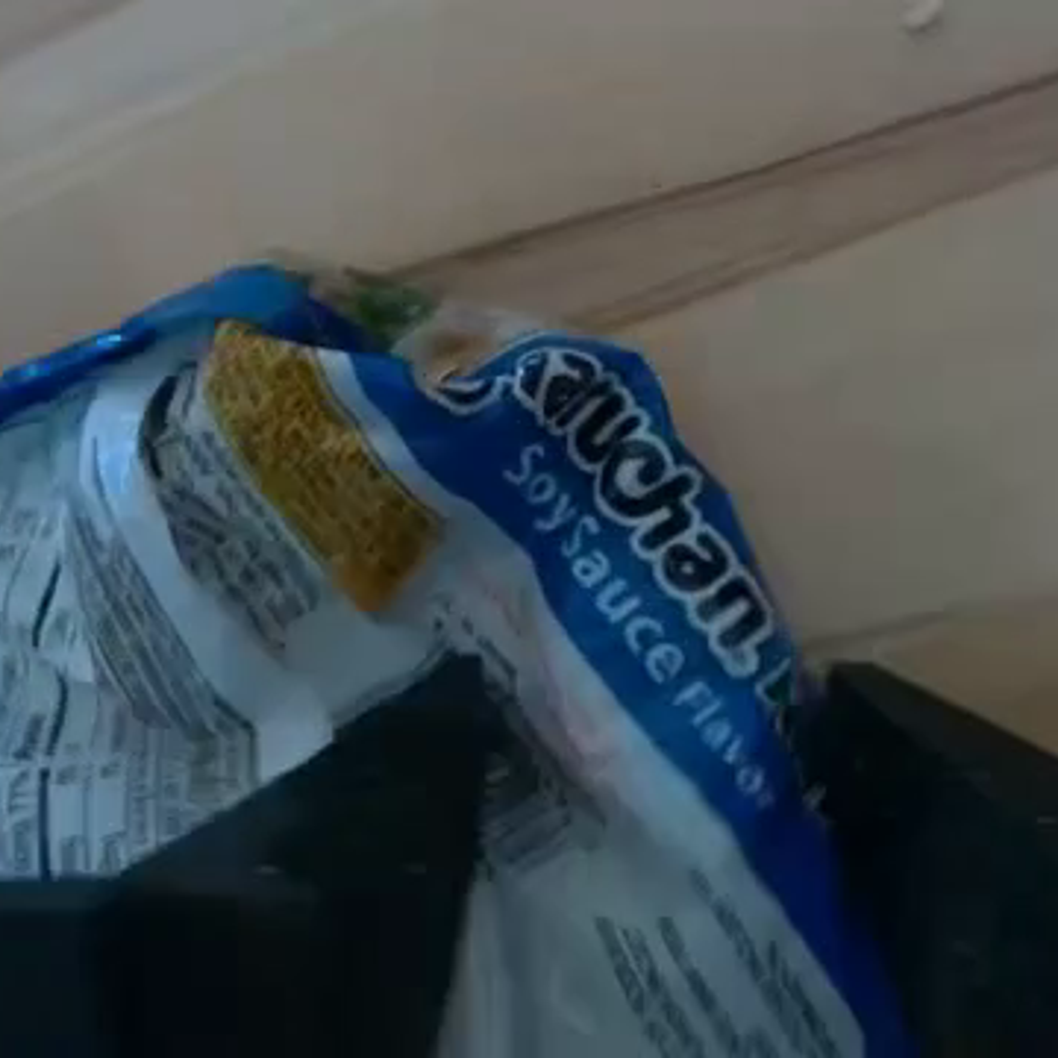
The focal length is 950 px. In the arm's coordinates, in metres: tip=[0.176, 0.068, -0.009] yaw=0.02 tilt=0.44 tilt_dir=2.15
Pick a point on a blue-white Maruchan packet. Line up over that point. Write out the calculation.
Blue-white Maruchan packet: pixel (509, 680)
Going straight down, the gripper lands at: (662, 703)
Error right in the image ~ -0.013 m
Error up in the image ~ 0.004 m
Image right, in the arm's axes = (cos(yaw), sin(yaw)) = (cos(0.02), sin(0.02)) = (1.000, 0.020)
Image up, in the arm's axes = (-sin(yaw), cos(yaw)) = (-0.020, 1.000)
Move = error right * image right + error up * image up = -0.013 * (1.000, 0.020) + 0.004 * (-0.020, 1.000) = (-0.013, 0.004) m
Target = tip + move = (0.176, 0.068) + (-0.013, 0.004) = (0.163, 0.072) m
Distance to move = sqrt((-0.013)**2 + 0.004**2) = 0.014 m
Lined up already (within 0.02 m)? 0.014 < 0.02, so yes
